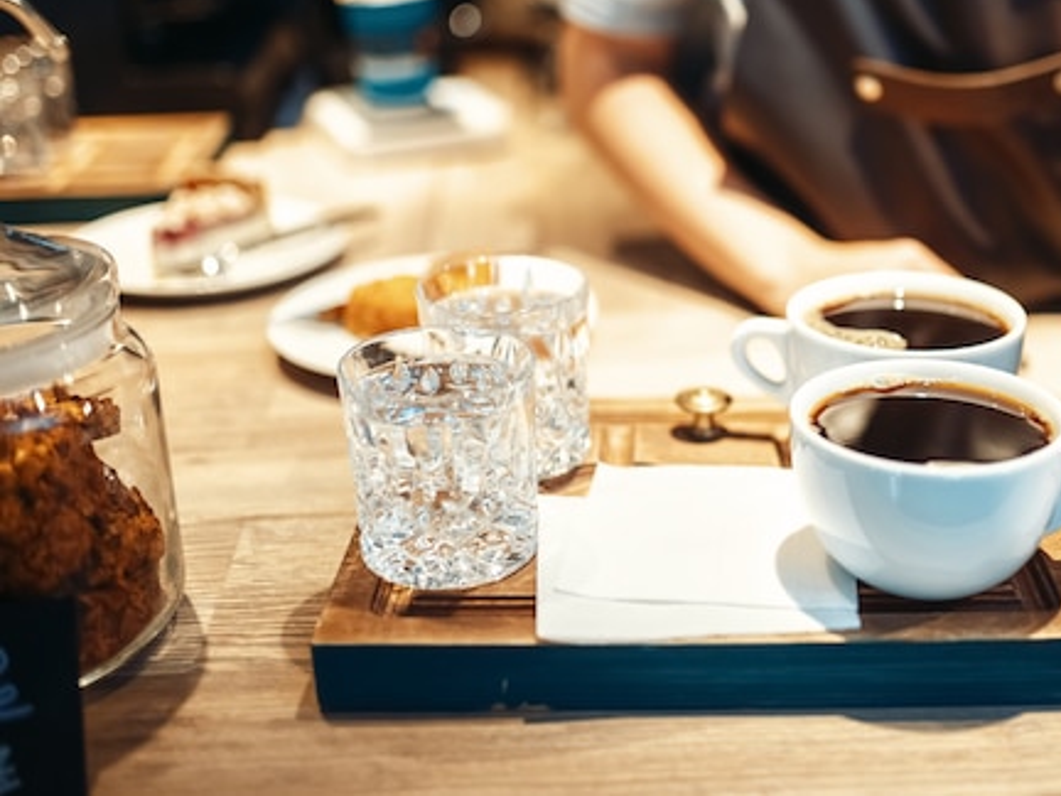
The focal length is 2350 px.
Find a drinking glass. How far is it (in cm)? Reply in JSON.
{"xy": [440, 455], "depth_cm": 96.6}
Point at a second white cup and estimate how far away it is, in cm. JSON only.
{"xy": [880, 327], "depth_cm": 106.8}
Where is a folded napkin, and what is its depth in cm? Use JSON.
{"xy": [686, 558], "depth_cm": 96.3}
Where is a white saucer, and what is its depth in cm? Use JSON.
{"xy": [239, 273], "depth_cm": 135.9}
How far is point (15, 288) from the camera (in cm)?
92.5
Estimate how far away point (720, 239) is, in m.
1.36
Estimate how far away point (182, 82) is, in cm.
167.0
